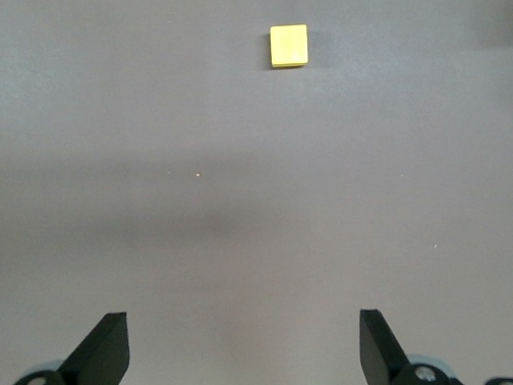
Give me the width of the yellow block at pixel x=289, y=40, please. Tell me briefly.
48 millimeters wide.
